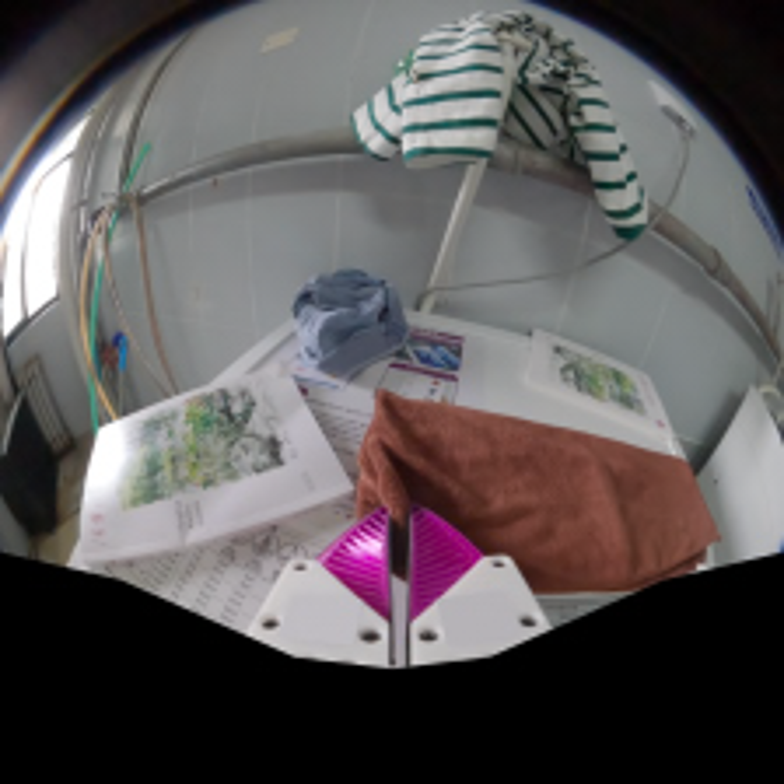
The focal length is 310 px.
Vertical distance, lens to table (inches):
7
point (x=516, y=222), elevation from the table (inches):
7
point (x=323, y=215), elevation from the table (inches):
5
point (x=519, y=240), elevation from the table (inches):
6
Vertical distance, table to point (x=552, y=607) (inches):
0
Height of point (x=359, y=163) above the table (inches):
9
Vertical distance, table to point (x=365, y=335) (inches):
1
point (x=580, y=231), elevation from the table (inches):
8
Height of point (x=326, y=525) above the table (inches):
0
